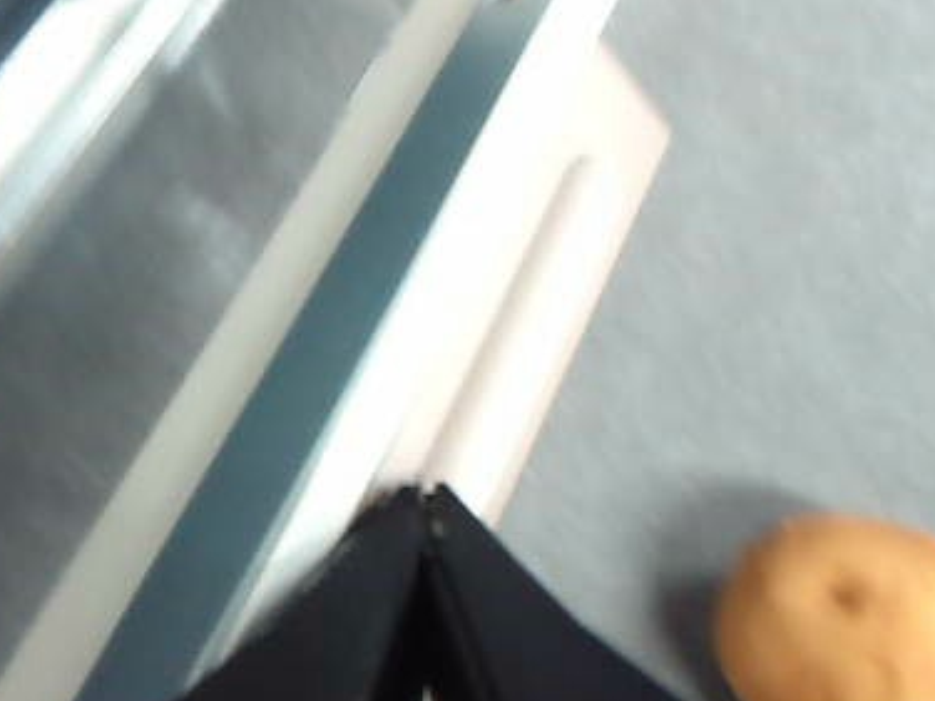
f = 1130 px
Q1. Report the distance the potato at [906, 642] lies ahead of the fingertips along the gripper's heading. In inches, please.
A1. About 3.6 in along the axis.

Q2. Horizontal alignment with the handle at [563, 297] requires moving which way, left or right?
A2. The answer is right.

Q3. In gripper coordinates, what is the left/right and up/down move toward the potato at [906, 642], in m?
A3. You'd move 0.101 m right and 0.081 m down.

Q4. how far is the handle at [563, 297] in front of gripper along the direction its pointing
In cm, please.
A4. About 4.0 cm.

